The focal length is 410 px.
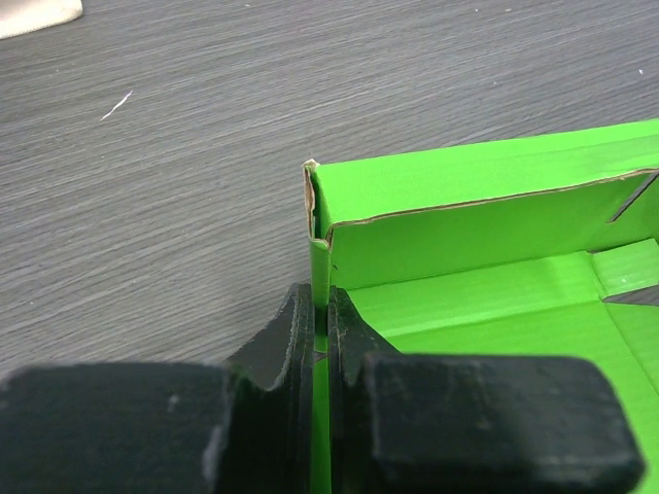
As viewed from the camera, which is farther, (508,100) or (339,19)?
(339,19)

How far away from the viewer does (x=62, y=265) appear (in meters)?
0.176

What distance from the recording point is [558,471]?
29mm

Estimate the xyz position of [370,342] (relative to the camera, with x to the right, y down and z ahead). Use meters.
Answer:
(0.009, 0.021, 0.093)

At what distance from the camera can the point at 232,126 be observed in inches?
8.51

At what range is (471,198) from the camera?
10.9 centimetres

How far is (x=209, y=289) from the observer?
0.173m

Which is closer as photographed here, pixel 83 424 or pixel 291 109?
pixel 83 424

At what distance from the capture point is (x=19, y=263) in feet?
0.578

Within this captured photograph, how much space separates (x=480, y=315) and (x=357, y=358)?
0.326ft

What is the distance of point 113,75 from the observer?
0.764 feet

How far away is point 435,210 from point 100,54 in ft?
0.772

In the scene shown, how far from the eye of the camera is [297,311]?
0.117 m

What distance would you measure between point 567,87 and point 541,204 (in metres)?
0.154

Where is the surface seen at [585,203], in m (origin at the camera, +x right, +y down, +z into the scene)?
(0.084, -0.015, 0.133)

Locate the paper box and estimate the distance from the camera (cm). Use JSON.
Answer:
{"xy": [463, 298], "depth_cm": 16.8}

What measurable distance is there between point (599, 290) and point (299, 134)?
0.160 meters

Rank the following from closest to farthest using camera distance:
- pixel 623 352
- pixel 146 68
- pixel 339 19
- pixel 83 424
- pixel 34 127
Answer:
1. pixel 83 424
2. pixel 623 352
3. pixel 34 127
4. pixel 146 68
5. pixel 339 19
